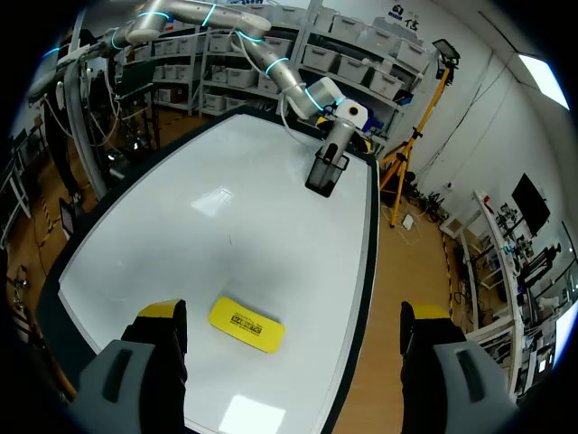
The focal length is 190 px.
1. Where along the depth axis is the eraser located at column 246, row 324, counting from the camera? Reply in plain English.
By my estimate, the eraser located at column 246, row 324 is 23.7 centimeters from the camera.
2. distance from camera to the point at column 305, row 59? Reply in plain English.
The point at column 305, row 59 has a depth from the camera of 129.1 centimeters.
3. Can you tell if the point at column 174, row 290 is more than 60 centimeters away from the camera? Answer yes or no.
no
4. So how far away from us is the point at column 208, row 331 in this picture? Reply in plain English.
The range from the camera to the point at column 208, row 331 is 23.4 centimeters.
